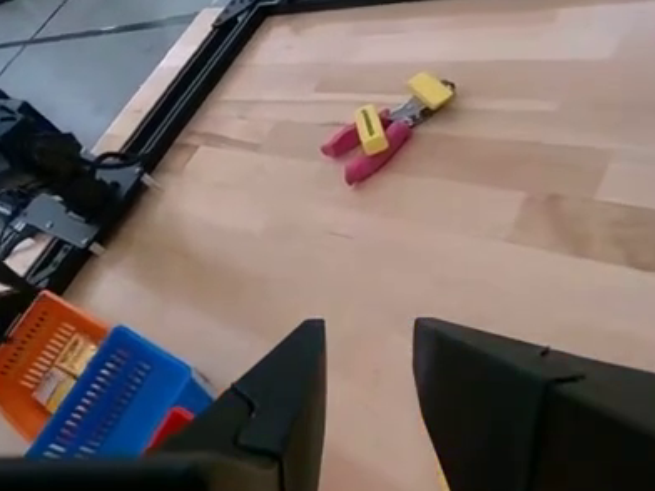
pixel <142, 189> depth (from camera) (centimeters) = 68.8
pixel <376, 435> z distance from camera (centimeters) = 36.5
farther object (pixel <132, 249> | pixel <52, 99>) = pixel <52, 99>
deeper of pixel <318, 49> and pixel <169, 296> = pixel <318, 49>
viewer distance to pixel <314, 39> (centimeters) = 69.0
